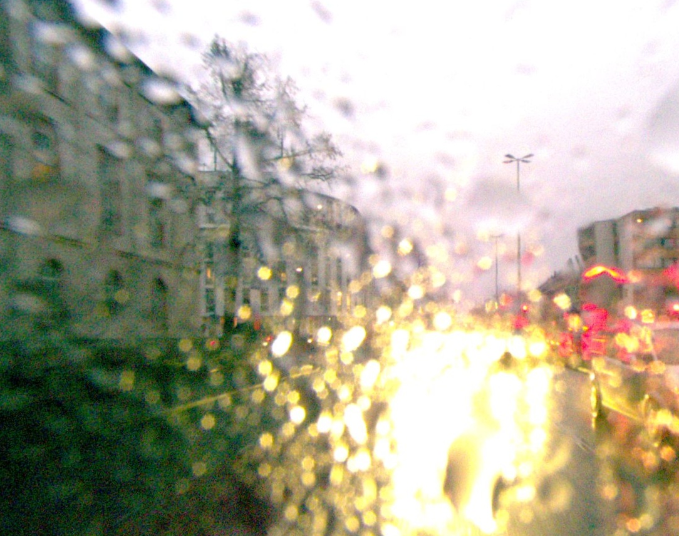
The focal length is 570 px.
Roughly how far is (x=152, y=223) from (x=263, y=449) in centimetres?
2144

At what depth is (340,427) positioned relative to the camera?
9.90 meters

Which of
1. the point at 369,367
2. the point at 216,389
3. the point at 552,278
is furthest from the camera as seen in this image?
the point at 369,367

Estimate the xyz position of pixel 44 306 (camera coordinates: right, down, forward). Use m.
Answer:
(-8.21, 1.27, 18.26)

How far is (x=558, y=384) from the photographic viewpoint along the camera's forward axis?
2393 centimetres

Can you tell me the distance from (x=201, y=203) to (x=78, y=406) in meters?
14.1

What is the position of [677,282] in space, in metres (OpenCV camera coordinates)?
(25.50, 0.99, 39.21)

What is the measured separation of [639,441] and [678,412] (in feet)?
2.06

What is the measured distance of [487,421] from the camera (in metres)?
9.81

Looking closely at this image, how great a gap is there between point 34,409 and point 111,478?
6.44 metres

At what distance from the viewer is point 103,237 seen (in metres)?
24.1

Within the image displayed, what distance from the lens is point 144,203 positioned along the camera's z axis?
89.4 feet

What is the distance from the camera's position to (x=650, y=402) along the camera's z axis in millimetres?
6477

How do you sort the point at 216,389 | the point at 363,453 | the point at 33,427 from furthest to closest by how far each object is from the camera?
the point at 216,389 → the point at 33,427 → the point at 363,453

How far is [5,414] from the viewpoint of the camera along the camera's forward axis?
1211cm

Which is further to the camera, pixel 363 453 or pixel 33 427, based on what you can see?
pixel 33 427

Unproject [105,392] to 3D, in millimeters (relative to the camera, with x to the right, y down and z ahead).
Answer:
(-5648, 3233, 15310)

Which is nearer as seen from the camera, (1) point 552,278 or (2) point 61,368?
(2) point 61,368

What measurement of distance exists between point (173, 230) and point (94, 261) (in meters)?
6.56

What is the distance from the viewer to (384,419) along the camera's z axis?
1046cm

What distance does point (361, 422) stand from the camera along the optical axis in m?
10.6

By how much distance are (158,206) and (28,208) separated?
28.7ft

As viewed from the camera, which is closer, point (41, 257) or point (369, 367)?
point (41, 257)
